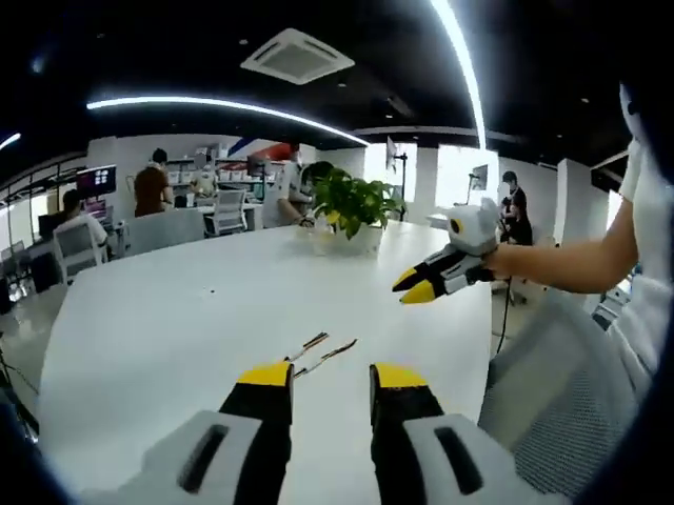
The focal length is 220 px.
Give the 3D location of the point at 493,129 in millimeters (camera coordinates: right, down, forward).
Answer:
(3317, -2742, 3146)

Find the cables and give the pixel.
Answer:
(333, 352)

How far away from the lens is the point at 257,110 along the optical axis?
3.86 metres

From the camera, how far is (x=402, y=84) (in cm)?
268.4

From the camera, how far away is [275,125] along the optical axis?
16.101 ft

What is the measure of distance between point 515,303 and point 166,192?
428.3cm

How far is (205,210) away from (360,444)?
334.4 cm

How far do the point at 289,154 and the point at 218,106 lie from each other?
278.3 centimetres

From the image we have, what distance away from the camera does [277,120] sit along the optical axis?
4610 millimetres

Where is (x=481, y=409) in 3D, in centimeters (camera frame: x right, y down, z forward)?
(20.7, 20.9, 20.8)

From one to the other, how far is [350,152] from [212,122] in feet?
13.13

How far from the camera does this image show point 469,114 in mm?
3040

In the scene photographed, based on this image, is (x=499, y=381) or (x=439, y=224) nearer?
(x=499, y=381)

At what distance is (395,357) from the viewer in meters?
0.33

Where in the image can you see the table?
(158, 316)

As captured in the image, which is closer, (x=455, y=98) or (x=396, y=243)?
(x=396, y=243)

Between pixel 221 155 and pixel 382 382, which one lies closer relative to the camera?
pixel 382 382

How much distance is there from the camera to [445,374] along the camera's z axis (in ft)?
0.94

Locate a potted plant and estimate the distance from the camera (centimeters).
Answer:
(353, 205), 81.5 centimeters

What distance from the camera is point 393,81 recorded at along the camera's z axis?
104.10 inches
